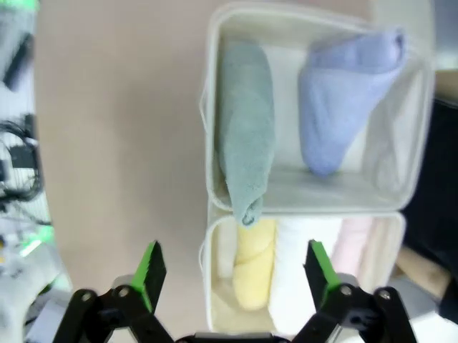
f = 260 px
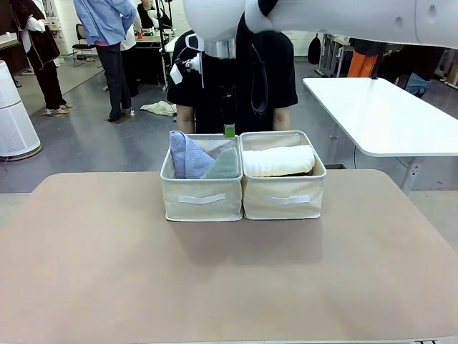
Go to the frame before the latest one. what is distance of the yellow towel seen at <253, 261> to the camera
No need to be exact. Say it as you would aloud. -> forty centimetres
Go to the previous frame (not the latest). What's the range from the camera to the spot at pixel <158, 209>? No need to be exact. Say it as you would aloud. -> forty-four centimetres
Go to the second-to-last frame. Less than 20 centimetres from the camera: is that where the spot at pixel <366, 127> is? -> no
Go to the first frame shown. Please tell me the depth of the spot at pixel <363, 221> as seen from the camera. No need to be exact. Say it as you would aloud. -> thirty-eight centimetres
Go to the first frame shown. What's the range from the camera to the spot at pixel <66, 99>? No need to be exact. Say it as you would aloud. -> thirty-seven centimetres
